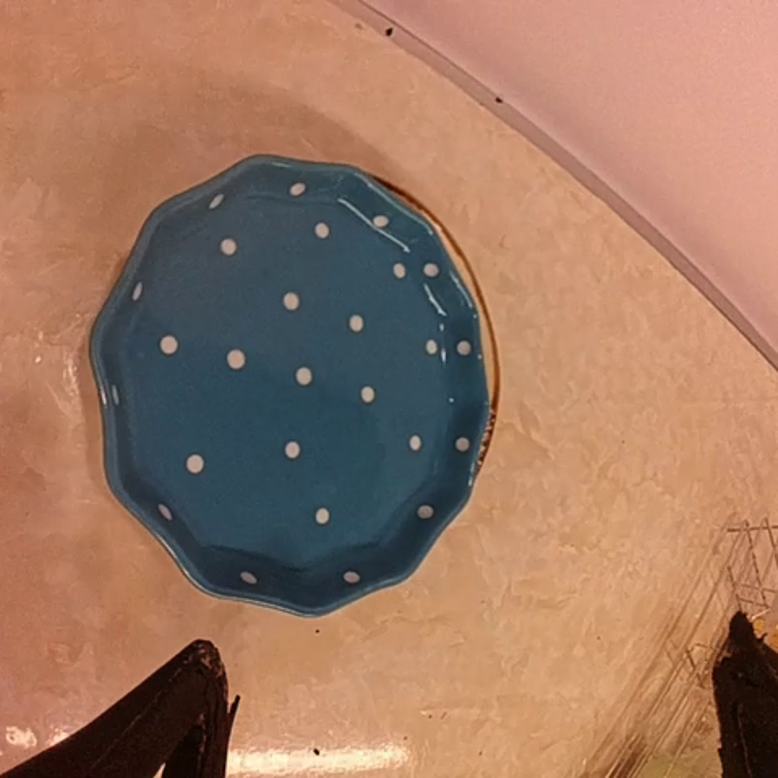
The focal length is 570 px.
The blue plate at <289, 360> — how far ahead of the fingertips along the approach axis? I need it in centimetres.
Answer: The blue plate at <289, 360> is 15.7 cm ahead.
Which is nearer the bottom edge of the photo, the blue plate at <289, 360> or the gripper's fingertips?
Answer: The gripper's fingertips are closer to the bottom edge than the blue plate at <289, 360>.
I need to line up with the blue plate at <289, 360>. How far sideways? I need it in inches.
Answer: My estimate is 2.9 in left.
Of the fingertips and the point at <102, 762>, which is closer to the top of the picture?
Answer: The fingertips are closer to the top edge than the point at <102, 762>.
